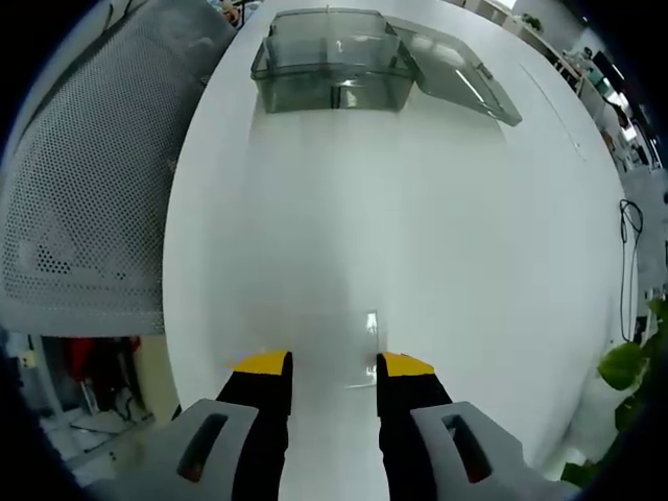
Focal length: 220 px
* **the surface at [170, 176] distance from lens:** 14 centimeters
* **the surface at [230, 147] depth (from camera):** 14 centimeters
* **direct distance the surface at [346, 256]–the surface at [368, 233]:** 2 centimeters
